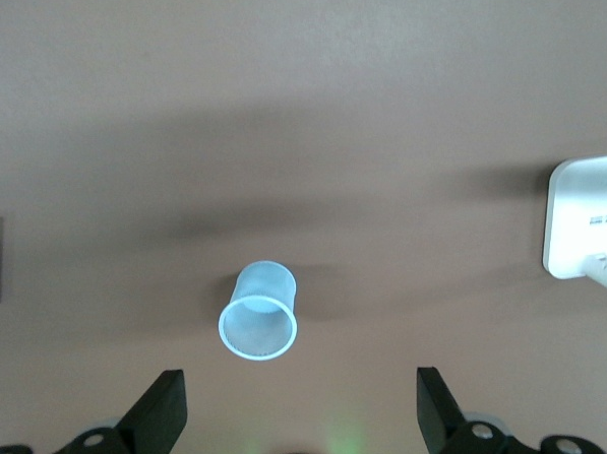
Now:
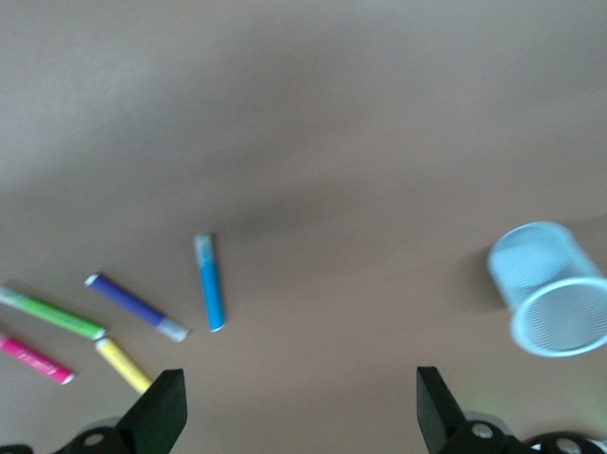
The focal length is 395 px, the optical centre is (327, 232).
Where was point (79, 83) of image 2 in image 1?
out of view
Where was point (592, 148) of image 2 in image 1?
[304, 212]
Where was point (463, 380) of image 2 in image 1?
[214, 392]
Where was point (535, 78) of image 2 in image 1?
[264, 154]
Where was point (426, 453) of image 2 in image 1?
on the gripper
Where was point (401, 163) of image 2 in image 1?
[167, 192]
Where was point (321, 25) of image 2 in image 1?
[115, 79]
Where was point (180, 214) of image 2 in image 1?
out of view
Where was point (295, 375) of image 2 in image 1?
[60, 368]
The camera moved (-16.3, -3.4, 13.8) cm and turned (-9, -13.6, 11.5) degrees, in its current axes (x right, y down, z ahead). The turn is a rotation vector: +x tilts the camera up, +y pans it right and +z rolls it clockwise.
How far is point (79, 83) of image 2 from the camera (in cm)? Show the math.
In image 1: out of view, so can't triangulate
Depth by eye ≈ 34.9 cm
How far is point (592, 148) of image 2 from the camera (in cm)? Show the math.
In image 1: (304, 212)
Lens distortion: small
With the camera's turn undone = (304, 212) rotated by (9, 13.6, -11.5) degrees = (388, 144)
Disparity in x = 388 − 592 = -204 px
Pixels from centre = 388 − 327 = 61 px
Depth = (focal length × move right − pixels from centre × move ahead) / disparity = (395 × (-16.3) − 61 × 13.8) / (-204) = (-6438.5 − 841.8) / (-204) = -7280.3 / (-204) = 35.7 cm
